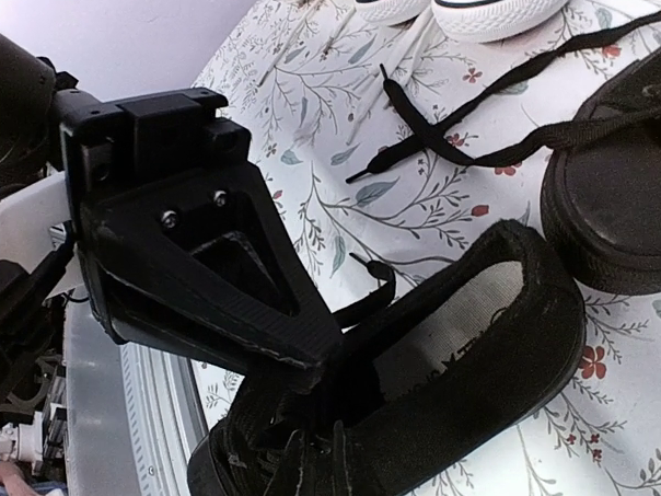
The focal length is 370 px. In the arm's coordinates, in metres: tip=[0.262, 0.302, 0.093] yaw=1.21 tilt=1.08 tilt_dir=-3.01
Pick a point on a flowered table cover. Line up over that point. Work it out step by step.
Flowered table cover: pixel (587, 457)
Spot straight below the gripper: (382, 437)
Gap right in the image ≈ 0.063 m
Gap up in the image ≈ -0.021 m
Image right, in the arm's axes = (cos(yaw), sin(yaw)) = (cos(1.21), sin(1.21)) = (0.353, 0.936)
Image up, in the arm's axes = (-sin(yaw), cos(yaw)) = (-0.936, 0.353)
Move = gap right × image right + gap up × image up = 0.063 × (0.353, 0.936) + (-0.021) × (-0.936, 0.353) = (0.042, 0.052) m
Target = tip + move = (0.262, 0.302) + (0.042, 0.052) = (0.304, 0.354) m
Distance to move = √(0.042² + 0.052²) = 0.067 m
Lined up before moving (within 0.02 m)? 0.067 ≥ 0.02, so no
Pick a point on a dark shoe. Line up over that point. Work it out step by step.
Dark shoe: pixel (604, 188)
Spot straight below the gripper: (382, 437)
Gap right in the image ≈ 0.090 m
Gap up in the image ≈ 0.065 m
Image right, in the arm's axes = (cos(yaw), sin(yaw)) = (cos(1.21), sin(1.21)) = (0.353, 0.936)
Image up, in the arm's axes = (-sin(yaw), cos(yaw)) = (-0.936, 0.353)
Move = gap right × image right + gap up × image up = 0.090 × (0.353, 0.936) + 0.065 × (-0.936, 0.353) = (-0.029, 0.107) m
Target = tip + move = (0.262, 0.302) + (-0.029, 0.107) = (0.233, 0.409) m
Distance to move = √((-0.029)² + 0.107²) = 0.111 m
Lined up before moving (within 0.02 m)? 0.111 ≥ 0.02, so no
